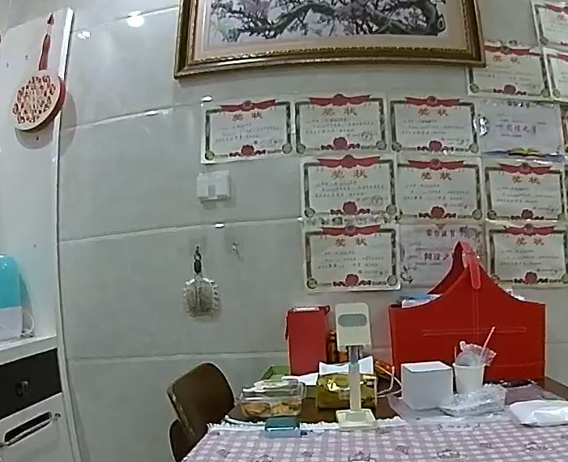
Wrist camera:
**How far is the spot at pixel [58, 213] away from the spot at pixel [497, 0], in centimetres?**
~161.4 centimetres

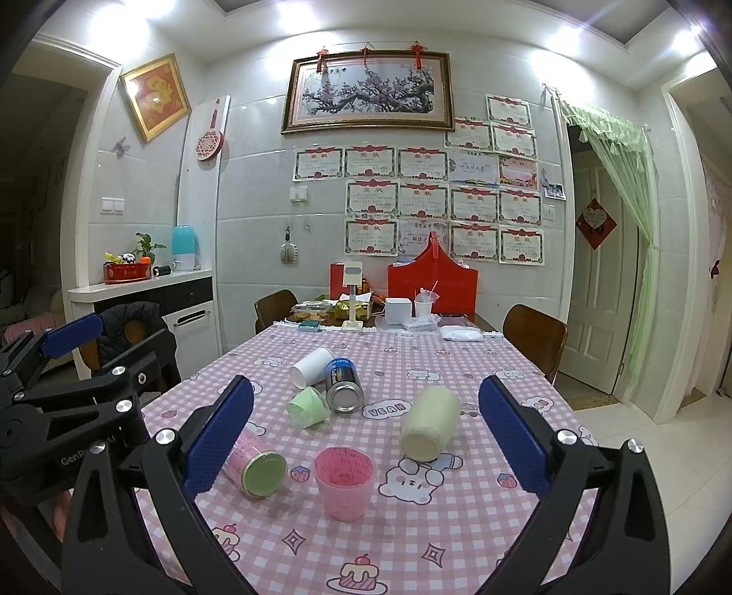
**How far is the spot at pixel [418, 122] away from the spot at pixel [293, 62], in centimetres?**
~91.8 centimetres

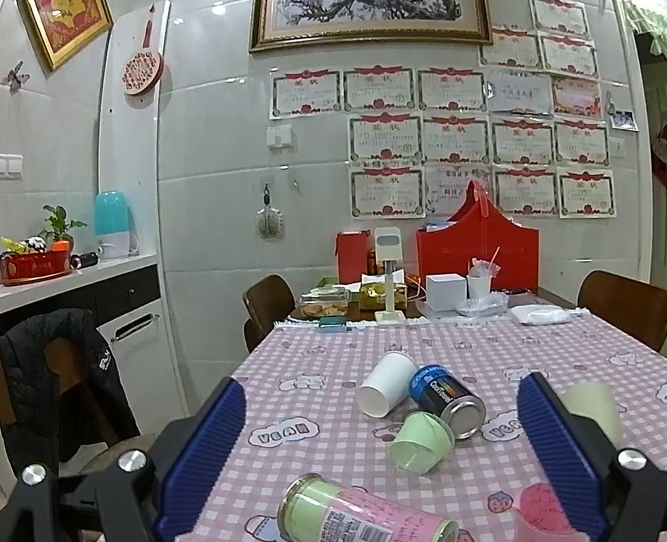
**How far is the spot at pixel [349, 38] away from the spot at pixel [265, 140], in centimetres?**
~51.7 centimetres

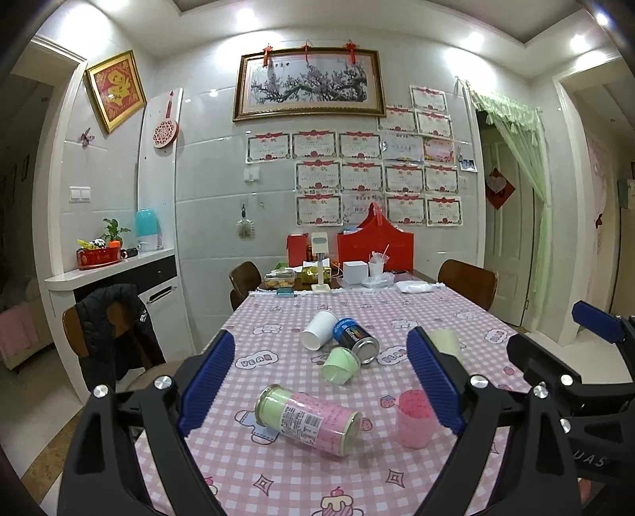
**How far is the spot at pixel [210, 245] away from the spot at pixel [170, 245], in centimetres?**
~30.9 centimetres

